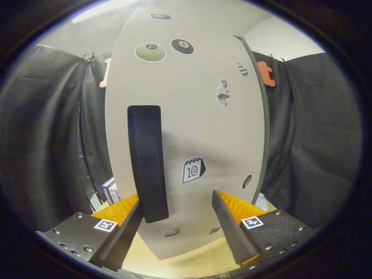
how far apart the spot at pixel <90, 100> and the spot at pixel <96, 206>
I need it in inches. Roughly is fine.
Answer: ~38 in
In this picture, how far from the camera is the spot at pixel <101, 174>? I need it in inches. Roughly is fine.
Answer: ~30 in
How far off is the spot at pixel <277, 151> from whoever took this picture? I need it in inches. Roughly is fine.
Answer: ~32 in
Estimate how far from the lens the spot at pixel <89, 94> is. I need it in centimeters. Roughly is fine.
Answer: ~67 cm
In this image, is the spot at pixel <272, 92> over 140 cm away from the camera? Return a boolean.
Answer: false
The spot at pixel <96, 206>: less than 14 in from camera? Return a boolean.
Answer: false
